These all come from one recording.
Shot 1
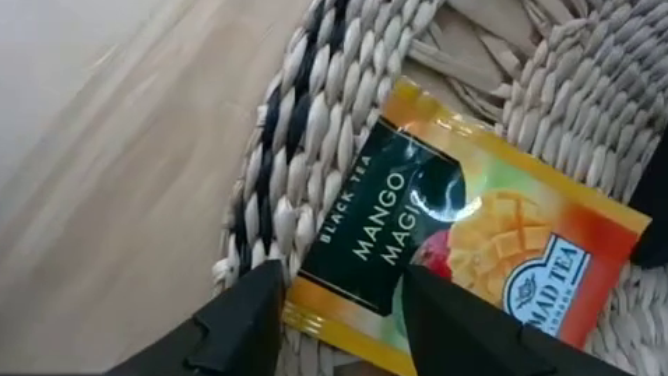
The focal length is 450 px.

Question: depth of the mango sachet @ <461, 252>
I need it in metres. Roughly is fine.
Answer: From where the picture was taken, the mango sachet @ <461, 252> is about 0.12 metres away.

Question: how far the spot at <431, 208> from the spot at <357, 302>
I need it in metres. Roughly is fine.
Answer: The vector from the spot at <431, 208> to the spot at <357, 302> has a length of 0.03 metres.

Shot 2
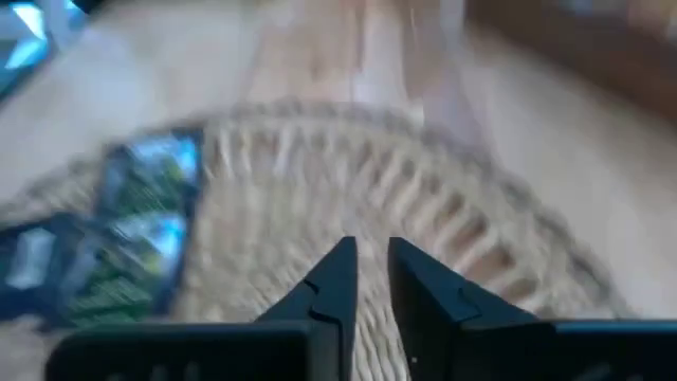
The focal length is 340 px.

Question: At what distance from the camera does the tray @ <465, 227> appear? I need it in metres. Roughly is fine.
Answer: The camera sees the tray @ <465, 227> at a depth of 0.18 metres.

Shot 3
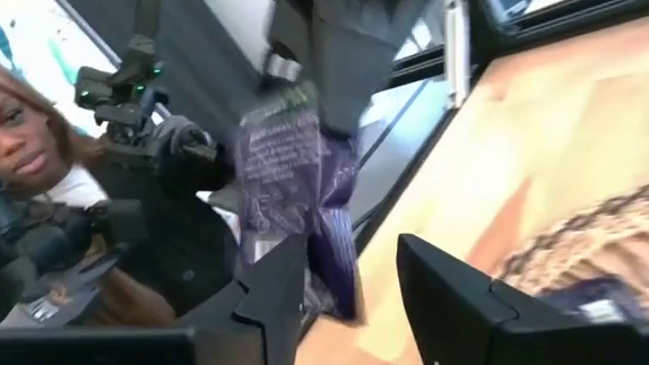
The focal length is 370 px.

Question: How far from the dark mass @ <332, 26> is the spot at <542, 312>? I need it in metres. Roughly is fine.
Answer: A string stretched from the spot at <542, 312> to the dark mass @ <332, 26> would measure 0.10 metres.

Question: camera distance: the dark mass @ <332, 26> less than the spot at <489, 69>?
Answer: yes

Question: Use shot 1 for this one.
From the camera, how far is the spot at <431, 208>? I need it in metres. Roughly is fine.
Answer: The camera is separated from the spot at <431, 208> by 0.12 metres.

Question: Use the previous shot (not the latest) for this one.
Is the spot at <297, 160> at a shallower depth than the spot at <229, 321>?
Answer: no

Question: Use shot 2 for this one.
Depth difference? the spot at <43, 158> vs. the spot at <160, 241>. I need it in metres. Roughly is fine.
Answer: With the spot at <160, 241> set to zero depth, the spot at <43, 158> sits at 0.07 metres.

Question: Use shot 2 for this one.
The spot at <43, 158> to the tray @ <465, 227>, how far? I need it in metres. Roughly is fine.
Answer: Going straight from the spot at <43, 158> to the tray @ <465, 227> covers 0.30 metres.

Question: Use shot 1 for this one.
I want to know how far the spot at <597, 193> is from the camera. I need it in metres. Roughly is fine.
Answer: From the lens, the spot at <597, 193> is about 0.13 metres away.

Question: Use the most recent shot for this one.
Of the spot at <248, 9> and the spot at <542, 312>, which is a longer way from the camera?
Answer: When the spot at <248, 9> and the spot at <542, 312> are compared by camera distance, the farther is the spot at <248, 9>.

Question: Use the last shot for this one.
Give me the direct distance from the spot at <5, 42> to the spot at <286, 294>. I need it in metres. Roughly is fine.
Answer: Taking depth into account, the spot at <5, 42> and the spot at <286, 294> are 2.88 metres apart.

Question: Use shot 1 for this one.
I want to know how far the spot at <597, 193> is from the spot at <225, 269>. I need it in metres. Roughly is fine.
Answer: The straight-line distance between the spot at <597, 193> and the spot at <225, 269> is 0.10 metres.

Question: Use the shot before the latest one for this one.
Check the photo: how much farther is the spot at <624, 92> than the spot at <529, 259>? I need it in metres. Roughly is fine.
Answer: The depth offset of the spot at <624, 92> relative to the spot at <529, 259> is 0.06 metres.

